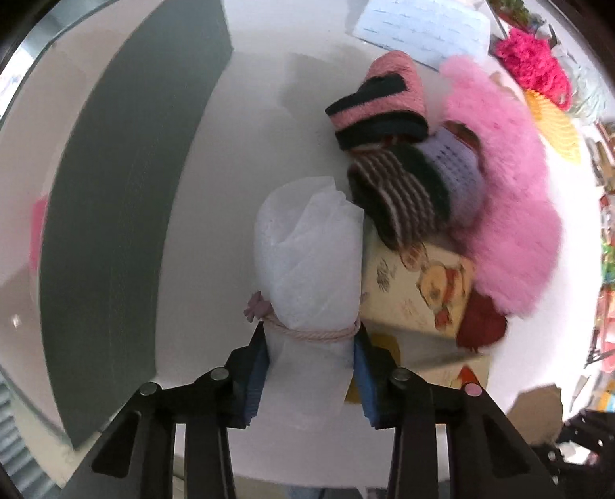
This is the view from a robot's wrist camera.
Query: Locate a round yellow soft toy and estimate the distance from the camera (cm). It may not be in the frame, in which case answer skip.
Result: skip
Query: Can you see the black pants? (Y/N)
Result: N
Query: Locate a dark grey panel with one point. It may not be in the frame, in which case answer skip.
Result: 122,200
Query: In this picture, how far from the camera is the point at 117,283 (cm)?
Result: 9.1 centimetres
